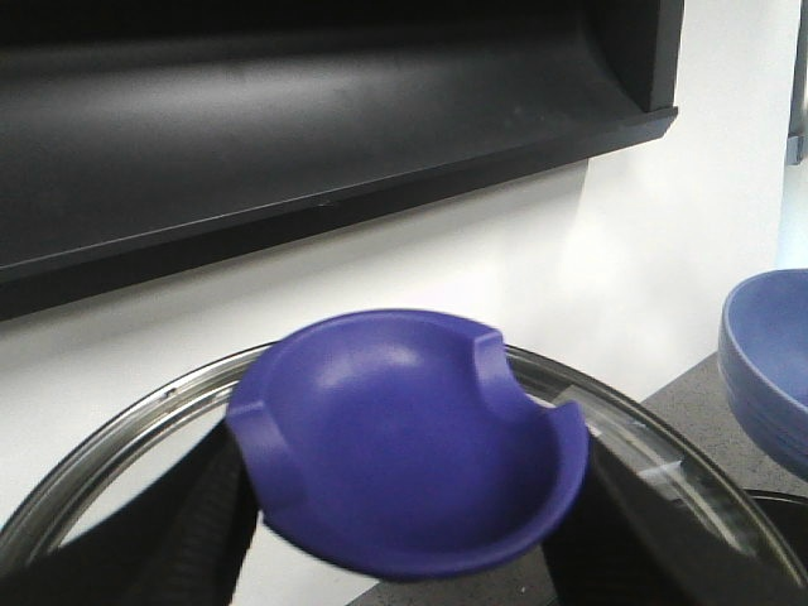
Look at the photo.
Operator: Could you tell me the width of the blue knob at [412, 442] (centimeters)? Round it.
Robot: Around 6 cm
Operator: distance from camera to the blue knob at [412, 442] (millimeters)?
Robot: Around 114 mm
